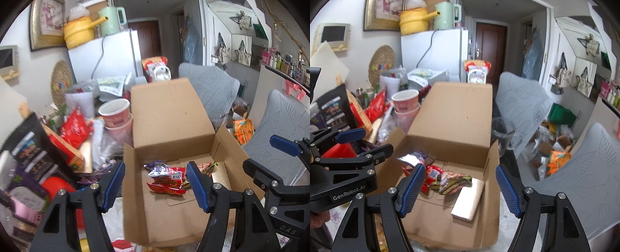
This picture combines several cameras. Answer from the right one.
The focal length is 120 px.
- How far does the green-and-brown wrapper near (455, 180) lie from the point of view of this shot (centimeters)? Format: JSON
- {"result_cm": 24.4}
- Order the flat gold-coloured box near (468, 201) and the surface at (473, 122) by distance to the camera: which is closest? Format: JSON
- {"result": "flat gold-coloured box near (468, 201)"}
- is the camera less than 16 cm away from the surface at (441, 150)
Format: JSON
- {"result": false}
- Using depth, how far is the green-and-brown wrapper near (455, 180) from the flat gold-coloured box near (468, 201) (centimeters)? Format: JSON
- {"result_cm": 5.5}
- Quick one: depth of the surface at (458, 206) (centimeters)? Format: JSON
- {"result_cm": 21.3}
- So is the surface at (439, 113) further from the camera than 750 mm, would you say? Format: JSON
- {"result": false}
